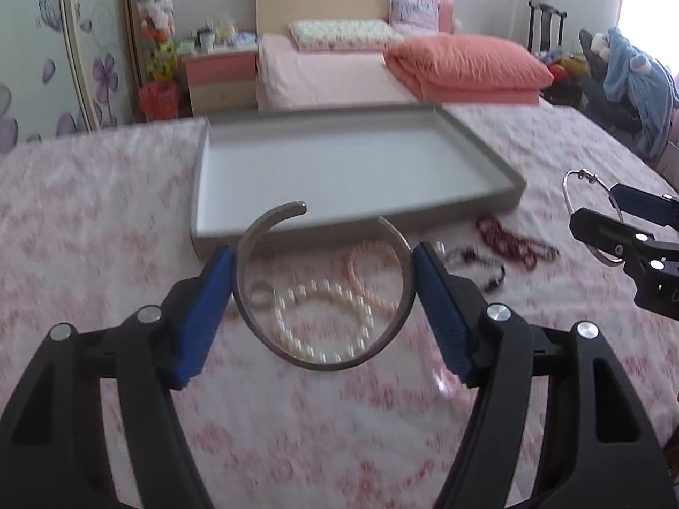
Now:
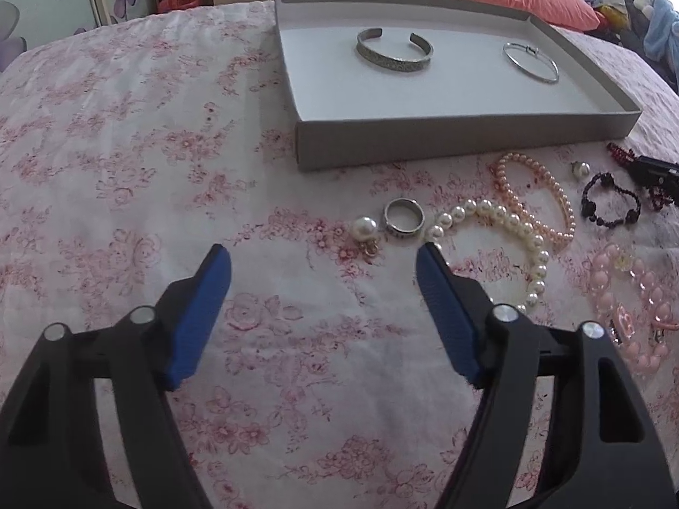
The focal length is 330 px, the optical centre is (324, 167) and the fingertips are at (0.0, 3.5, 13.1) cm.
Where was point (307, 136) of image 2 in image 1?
[200, 244]
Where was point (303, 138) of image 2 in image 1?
[198, 246]
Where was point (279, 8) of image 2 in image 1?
[209, 133]
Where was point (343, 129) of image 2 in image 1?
[219, 237]
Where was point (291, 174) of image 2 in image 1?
[196, 265]
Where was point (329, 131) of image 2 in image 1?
[214, 240]
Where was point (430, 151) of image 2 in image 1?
[298, 247]
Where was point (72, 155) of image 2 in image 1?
[60, 241]
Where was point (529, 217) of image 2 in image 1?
[366, 293]
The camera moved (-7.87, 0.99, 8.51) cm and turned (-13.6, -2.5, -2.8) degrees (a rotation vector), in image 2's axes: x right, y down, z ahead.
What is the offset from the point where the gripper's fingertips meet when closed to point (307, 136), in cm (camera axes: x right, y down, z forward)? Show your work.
Same point in image 1: (200, 244)
Lens distortion: too large to triangulate
Depth by eye ≈ 15.8 cm
Right of the camera = (x - centre x) × depth / focal length = (307 - 324) × 15.8 / 330 = -0.8 cm
Down from the camera = (y - centre y) × depth / focal length = (136 - 167) × 15.8 / 330 = -1.5 cm
From the fingertips = (right, down, depth) - fingertips = (-0.8, -1.5, 15.8) - (0.0, 3.5, 13.1) = (-0.8, -5.0, 2.7) cm
Between the fingers? no
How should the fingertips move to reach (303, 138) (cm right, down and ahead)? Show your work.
Same point in image 1: (198, 246)
Lens distortion: too large to triangulate
Depth by eye ≈ 15.9 cm
Right of the camera = (x - centre x) × depth / focal length = (303 - 324) × 15.9 / 330 = -1.0 cm
Down from the camera = (y - centre y) × depth / focal length = (138 - 167) × 15.9 / 330 = -1.4 cm
From the fingertips = (right, down, depth) - fingertips = (-1.0, -1.4, 15.9) - (0.0, 3.5, 13.1) = (-1.0, -4.9, 2.8) cm
Between the fingers? no
